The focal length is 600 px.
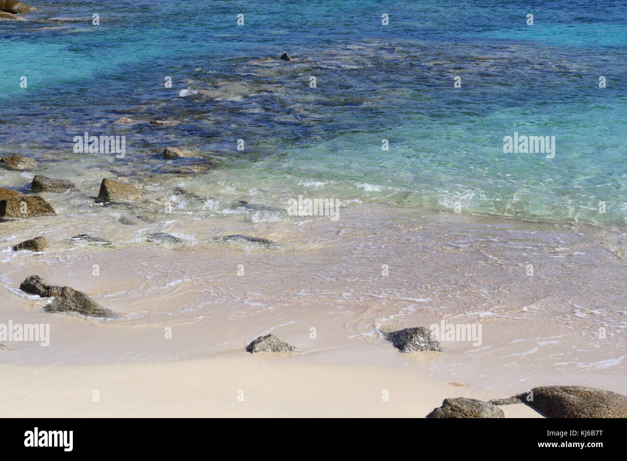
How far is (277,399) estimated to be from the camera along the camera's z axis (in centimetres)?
456

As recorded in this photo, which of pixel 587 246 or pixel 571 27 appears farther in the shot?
pixel 571 27

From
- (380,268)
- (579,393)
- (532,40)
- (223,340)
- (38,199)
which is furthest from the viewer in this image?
(532,40)

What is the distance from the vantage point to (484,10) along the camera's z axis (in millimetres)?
29391

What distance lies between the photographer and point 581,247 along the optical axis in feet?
26.7

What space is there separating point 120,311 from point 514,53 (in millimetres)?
18832

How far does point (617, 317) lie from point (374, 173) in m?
5.71

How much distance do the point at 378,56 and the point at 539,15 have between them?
1189 cm

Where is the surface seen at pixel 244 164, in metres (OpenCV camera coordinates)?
(-1.34, -1.29, 11.79)

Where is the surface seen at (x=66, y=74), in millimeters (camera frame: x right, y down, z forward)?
(-8075, -5107, 19781)

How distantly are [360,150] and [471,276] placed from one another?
5.79 metres

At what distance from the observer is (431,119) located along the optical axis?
47.1ft

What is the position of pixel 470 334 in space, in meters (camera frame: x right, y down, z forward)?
(1.50, 0.99, 5.76)

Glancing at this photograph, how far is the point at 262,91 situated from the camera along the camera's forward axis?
56.1 feet

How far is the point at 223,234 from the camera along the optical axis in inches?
339

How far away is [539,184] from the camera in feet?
34.4

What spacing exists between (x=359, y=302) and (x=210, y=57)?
17336 millimetres

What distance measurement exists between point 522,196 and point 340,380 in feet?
20.7

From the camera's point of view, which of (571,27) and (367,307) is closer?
(367,307)

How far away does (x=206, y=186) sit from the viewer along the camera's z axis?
34.9 ft

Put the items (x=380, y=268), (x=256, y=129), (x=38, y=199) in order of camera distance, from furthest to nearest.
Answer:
(x=256, y=129), (x=38, y=199), (x=380, y=268)

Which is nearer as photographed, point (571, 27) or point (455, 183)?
point (455, 183)

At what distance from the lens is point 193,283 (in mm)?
6883
